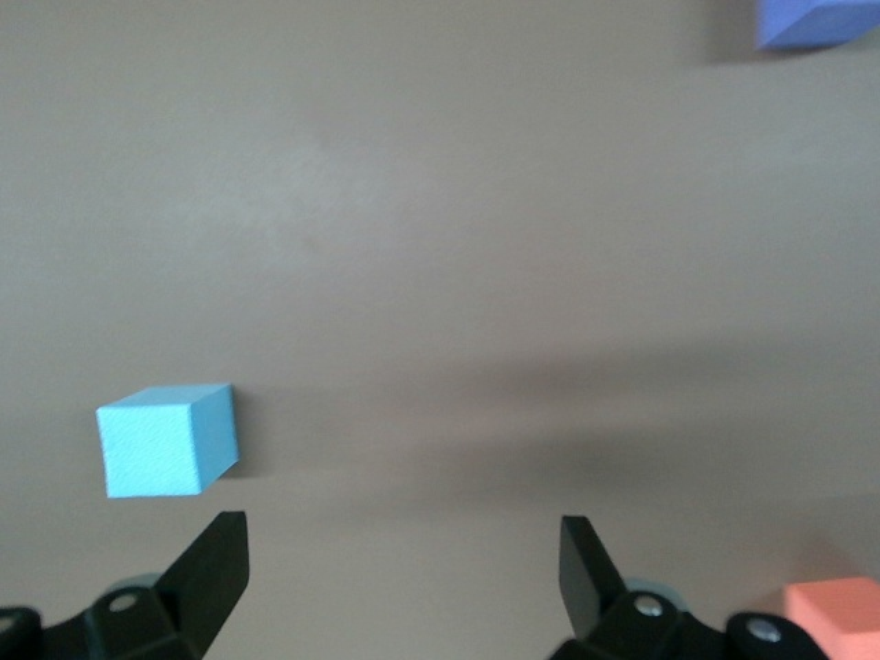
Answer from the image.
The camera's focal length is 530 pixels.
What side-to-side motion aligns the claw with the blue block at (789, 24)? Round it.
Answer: Should be 23 cm to the right.
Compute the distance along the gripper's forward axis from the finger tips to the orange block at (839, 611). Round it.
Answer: 19 cm or so.
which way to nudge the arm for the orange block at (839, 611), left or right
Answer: The orange block at (839, 611)? right.
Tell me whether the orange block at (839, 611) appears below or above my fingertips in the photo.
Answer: In the photo, the orange block at (839, 611) is below the fingertips.
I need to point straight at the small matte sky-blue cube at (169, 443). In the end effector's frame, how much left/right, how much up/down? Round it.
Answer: Go 16 cm to the left and 3 cm down.
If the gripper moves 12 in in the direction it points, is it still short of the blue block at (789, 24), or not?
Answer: no
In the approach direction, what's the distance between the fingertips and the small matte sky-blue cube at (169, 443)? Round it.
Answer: 17 cm from the fingertips.
